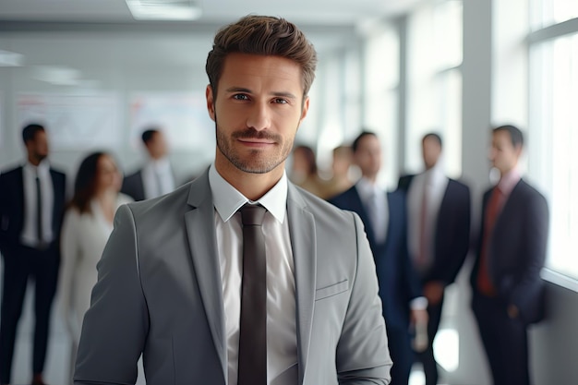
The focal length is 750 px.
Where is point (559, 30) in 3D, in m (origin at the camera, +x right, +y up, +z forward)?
(1.57, 0.94, 4.36)

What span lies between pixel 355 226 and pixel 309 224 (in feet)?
0.31

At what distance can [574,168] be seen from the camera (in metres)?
4.34

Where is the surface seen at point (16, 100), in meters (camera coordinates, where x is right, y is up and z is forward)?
(-2.44, 0.82, 6.70)

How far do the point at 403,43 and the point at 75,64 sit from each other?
3.12 m

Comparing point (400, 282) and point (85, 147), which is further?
point (85, 147)

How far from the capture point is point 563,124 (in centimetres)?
453

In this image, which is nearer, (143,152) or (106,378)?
(106,378)

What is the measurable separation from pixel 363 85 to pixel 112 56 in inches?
102

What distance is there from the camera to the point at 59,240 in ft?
16.0

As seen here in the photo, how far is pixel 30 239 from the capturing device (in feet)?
17.5

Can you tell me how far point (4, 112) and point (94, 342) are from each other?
592 cm

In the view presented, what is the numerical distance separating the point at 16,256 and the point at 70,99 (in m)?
2.00

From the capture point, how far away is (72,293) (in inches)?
174

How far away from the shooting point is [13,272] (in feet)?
17.3

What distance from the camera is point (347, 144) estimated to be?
6.46 metres

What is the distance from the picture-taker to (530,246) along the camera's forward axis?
3.91 m

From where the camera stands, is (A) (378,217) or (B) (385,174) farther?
(B) (385,174)

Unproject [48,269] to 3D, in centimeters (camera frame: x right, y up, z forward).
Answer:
(-168, -54, 525)

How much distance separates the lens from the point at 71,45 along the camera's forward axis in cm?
685

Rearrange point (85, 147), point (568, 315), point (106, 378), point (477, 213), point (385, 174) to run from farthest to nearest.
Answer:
1. point (385, 174)
2. point (85, 147)
3. point (477, 213)
4. point (568, 315)
5. point (106, 378)

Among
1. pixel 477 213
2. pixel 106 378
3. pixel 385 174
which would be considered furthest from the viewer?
pixel 385 174

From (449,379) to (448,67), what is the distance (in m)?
2.52
